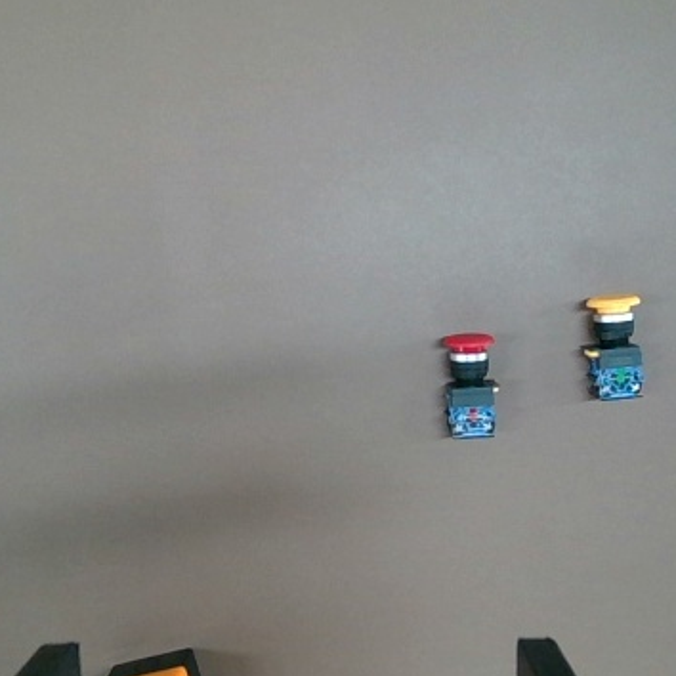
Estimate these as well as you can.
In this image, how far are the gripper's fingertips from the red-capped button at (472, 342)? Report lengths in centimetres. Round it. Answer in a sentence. The fingertips are 41 cm from the red-capped button at (472, 342).
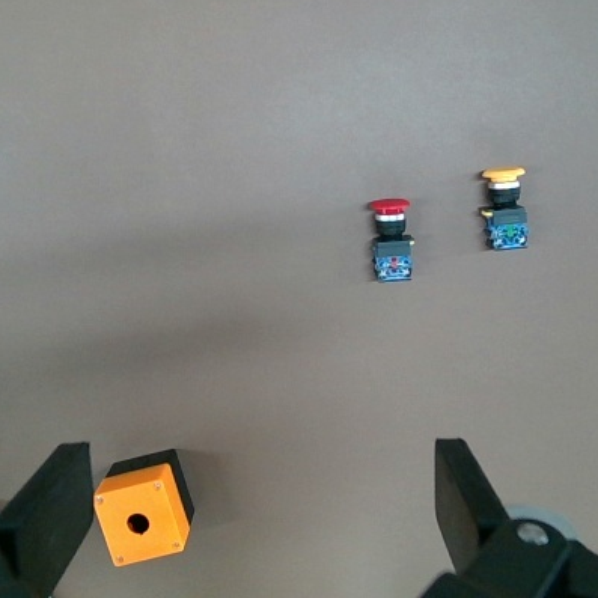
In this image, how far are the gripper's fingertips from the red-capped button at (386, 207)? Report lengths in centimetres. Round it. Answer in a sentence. The fingertips are 41 cm from the red-capped button at (386, 207).
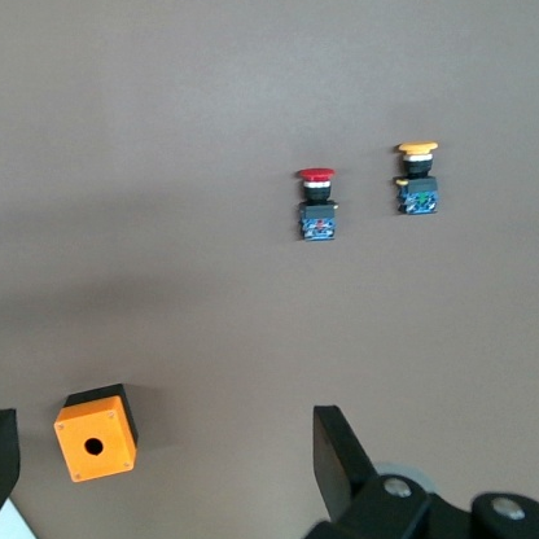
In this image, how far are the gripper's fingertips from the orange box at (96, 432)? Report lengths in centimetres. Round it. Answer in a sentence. The fingertips are 44 cm from the orange box at (96, 432).
